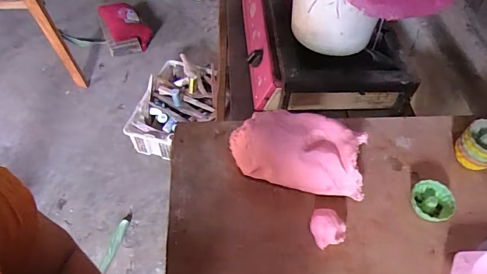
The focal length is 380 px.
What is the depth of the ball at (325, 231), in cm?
52.1
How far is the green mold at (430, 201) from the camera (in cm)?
57.5
